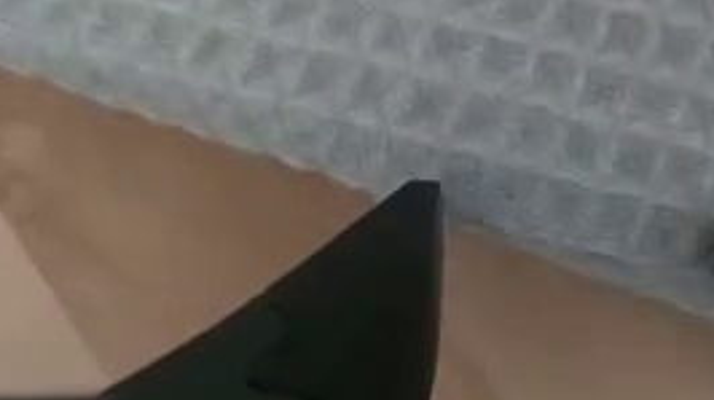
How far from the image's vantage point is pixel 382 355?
0.079 metres

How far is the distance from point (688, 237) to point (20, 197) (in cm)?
9.5

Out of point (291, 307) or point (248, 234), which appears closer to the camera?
point (291, 307)

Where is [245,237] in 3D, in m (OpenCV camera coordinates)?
(-0.015, 0.005, 0.128)

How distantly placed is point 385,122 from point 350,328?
5.1cm

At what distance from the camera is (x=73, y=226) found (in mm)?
135

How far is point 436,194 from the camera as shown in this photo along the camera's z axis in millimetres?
104

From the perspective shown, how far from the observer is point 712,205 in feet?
0.353

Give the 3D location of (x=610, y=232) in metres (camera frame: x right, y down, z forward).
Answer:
(0.033, 0.004, 0.112)

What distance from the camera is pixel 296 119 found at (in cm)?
12.2

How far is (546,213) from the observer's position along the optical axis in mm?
114

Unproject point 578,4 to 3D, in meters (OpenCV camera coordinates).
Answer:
(0.029, -0.026, 0.110)

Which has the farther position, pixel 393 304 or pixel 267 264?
pixel 267 264

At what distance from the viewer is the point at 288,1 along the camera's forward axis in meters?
0.120

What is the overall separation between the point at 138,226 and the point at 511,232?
5.4cm

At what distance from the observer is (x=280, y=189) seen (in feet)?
0.412

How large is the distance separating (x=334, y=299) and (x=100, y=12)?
70 mm

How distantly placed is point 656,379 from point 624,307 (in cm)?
1.1

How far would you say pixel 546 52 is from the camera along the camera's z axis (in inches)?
4.39
